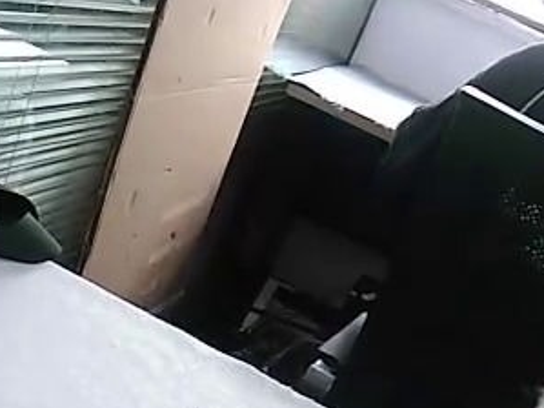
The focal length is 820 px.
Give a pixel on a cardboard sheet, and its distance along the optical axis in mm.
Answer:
(195, 97), 1258 mm

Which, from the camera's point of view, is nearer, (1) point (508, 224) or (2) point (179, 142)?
(1) point (508, 224)

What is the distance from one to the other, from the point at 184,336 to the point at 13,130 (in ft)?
1.494

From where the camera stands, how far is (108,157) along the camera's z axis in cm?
110.6

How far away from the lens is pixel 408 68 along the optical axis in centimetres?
210.7

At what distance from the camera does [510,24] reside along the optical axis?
2000mm

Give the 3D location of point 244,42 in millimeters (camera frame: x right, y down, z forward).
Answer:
(-44, -258, 1340)

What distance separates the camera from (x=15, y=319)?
19.22 inches

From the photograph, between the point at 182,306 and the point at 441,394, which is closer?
the point at 441,394

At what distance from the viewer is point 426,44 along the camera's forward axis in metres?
2.084

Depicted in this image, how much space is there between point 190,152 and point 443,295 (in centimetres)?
74.7

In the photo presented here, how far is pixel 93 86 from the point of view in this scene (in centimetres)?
101.3

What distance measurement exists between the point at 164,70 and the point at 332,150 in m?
0.862

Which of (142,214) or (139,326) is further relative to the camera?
(142,214)

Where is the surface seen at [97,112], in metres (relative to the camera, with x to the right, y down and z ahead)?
(-0.221, -0.116, 1.046)

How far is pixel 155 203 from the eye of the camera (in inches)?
50.06

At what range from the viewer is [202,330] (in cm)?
187.2

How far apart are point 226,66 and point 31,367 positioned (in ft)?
3.020
